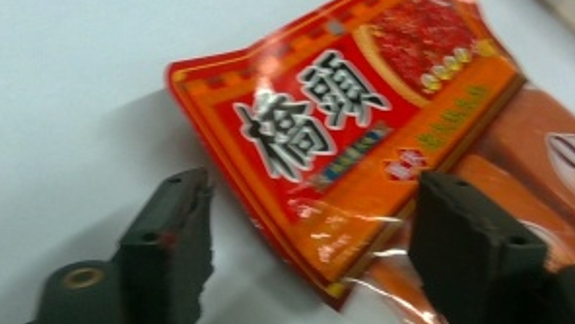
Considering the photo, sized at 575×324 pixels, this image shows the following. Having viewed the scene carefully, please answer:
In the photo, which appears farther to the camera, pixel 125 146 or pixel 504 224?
pixel 125 146

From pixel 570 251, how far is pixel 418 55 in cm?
10.0

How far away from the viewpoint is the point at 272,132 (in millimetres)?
146

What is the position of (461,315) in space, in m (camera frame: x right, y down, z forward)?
(0.034, 0.030, 0.082)

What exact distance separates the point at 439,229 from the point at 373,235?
4.6cm

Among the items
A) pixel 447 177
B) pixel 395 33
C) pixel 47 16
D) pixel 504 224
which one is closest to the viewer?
pixel 504 224

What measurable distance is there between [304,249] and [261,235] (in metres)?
0.017

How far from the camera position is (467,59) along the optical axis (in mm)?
207

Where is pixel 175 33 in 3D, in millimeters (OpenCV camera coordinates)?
(-45, -51, 171)

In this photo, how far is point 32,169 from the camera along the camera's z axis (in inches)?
4.75

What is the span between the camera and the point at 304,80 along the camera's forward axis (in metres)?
0.163

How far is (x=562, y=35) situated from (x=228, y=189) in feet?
0.886

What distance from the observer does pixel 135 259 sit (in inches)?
2.68

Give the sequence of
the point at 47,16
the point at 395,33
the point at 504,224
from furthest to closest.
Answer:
the point at 395,33 → the point at 47,16 → the point at 504,224

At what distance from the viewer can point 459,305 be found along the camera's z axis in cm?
8.3

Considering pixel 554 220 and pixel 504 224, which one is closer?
pixel 504 224

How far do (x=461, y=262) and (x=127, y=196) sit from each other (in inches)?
3.71

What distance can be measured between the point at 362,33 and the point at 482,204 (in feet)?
0.394

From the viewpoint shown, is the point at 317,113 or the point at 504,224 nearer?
the point at 504,224

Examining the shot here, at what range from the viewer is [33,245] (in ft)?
0.360

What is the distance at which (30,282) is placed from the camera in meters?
0.104

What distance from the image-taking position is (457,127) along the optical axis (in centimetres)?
17.5

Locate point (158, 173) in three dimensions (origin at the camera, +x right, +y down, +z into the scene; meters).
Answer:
(-0.042, 0.004, 0.134)
